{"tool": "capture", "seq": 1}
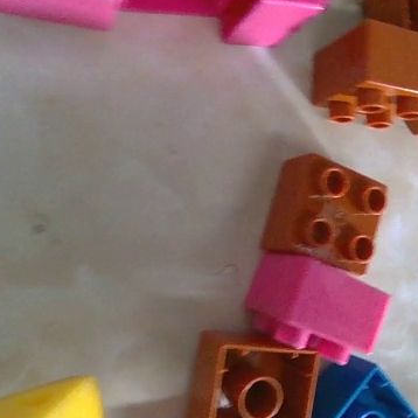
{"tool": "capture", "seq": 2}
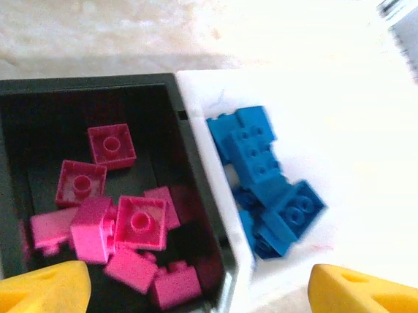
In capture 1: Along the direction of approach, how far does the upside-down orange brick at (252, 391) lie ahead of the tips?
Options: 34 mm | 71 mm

34 mm

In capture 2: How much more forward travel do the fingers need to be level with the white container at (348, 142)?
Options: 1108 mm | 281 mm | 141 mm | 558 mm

281 mm

